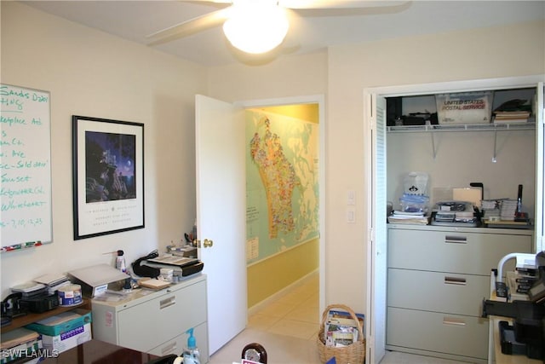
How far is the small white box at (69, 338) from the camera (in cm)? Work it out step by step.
Edges: (43, 346), (91, 333)
True span: about 27.1 cm
Apparent span = sqrt((91 - 43)^2 + (346 - 333)^2) = 50 px
Focal length: about 420 px
Distance from the camera = focal length * true span / apparent span = 420 * 27.1 / 50 = 227.6 cm
